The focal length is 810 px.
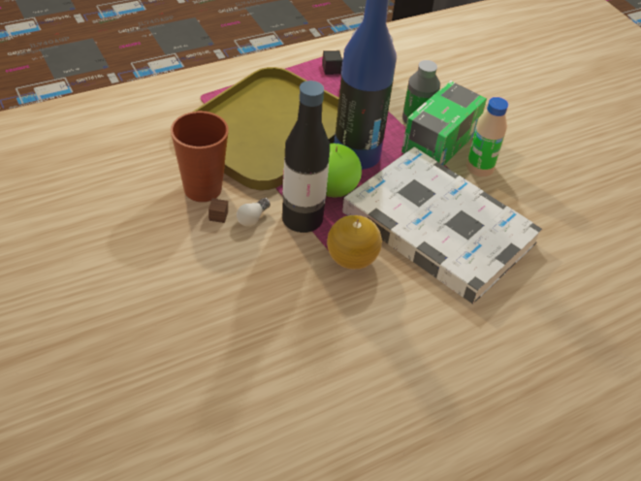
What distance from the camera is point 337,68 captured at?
139.6cm

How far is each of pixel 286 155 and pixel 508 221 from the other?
0.34 meters

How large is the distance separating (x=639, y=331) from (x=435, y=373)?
298 mm

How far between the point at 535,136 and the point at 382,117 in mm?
309

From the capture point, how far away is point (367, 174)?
1.24m

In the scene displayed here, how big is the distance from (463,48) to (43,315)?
0.90m

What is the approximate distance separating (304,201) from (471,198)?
25.6 centimetres

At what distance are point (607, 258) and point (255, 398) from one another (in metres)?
0.56

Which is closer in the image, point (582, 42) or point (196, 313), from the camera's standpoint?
point (196, 313)

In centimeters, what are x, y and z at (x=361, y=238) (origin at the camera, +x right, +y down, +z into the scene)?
(5.4, -0.3, 106.1)

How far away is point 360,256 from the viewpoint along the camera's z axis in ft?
3.49

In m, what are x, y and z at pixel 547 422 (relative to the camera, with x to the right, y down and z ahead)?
(0.276, 0.221, 0.967)

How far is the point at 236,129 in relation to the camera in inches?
50.55

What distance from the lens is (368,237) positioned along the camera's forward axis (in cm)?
106.4

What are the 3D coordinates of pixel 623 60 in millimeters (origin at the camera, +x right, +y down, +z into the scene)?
(576, -343, 1508)

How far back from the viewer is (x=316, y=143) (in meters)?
1.04

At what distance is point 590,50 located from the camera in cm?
152.2

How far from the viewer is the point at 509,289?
3.628 feet

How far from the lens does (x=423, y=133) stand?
122.5cm
